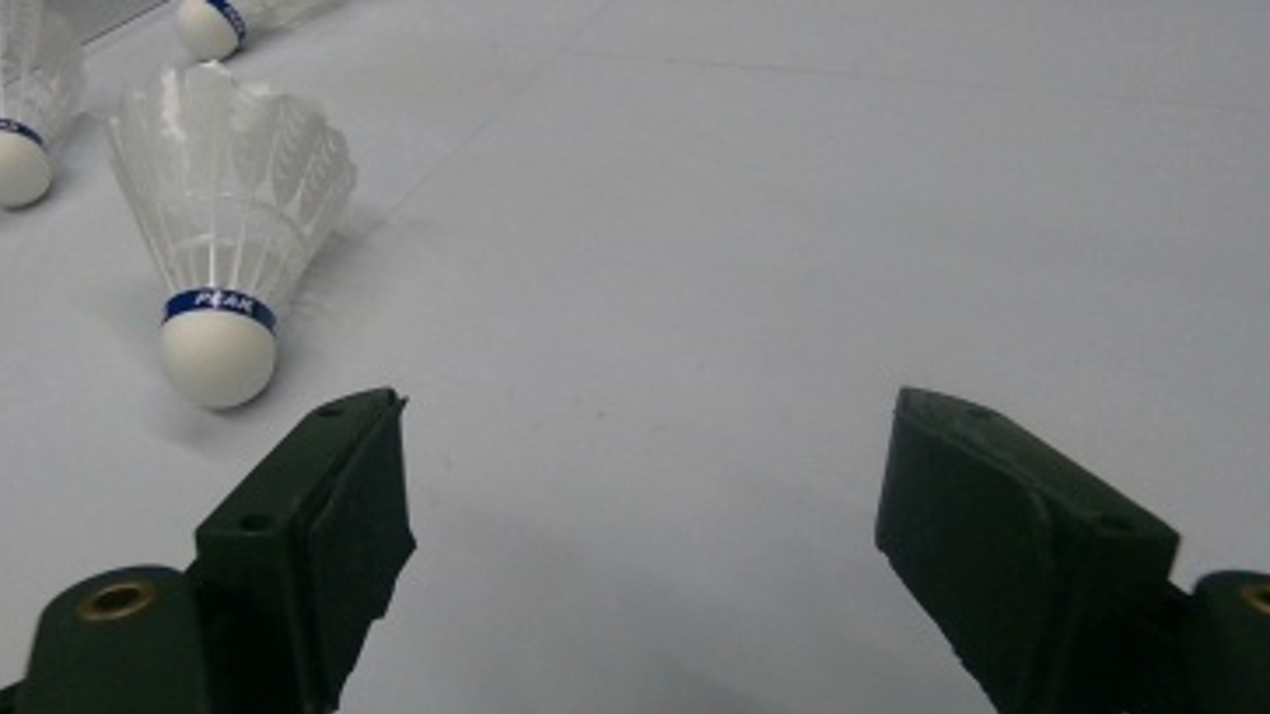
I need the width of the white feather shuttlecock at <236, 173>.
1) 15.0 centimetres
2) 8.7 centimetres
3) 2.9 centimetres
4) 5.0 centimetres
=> 4
